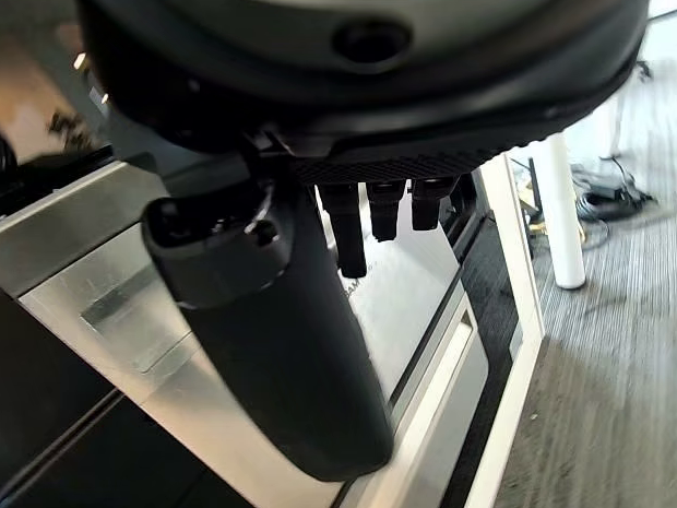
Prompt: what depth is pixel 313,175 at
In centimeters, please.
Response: 6.5

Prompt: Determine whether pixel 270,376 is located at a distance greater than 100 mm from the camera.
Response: No.

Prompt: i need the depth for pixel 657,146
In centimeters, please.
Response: 99.9

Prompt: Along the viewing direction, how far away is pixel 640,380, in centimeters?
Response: 52.1

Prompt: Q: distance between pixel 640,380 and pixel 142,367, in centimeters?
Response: 70.2

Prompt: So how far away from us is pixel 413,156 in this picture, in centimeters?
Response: 6.1

